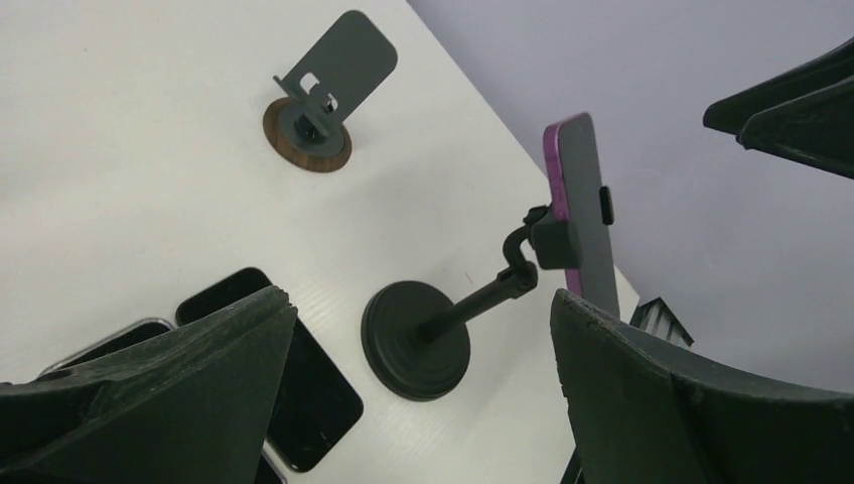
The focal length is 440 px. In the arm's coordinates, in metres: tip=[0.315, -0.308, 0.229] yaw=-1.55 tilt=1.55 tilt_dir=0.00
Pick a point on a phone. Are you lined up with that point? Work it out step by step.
Phone: pixel (582, 206)
Spot straight below the gripper: (249, 431)
Gap right in the image ≈ 0.098 m
Gap up in the image ≈ 0.085 m
Image right, in the arm's axes = (cos(yaw), sin(yaw)) = (cos(-1.55), sin(-1.55)) = (0.021, -1.000)
Image up, in the arm's axes = (-sin(yaw), cos(yaw)) = (1.000, 0.021)
Move = gap right · image right + gap up · image up = 0.098 · (0.021, -1.000) + 0.085 · (1.000, 0.021) = (0.087, -0.096) m
Goal = tip + move = (0.315, -0.308) + (0.087, -0.096) = (0.402, -0.404) m
Length of the move = √(0.087² + (-0.096)²) = 0.130 m
Lined up (within 0.02 m)? 0.130 ≥ 0.02, so no
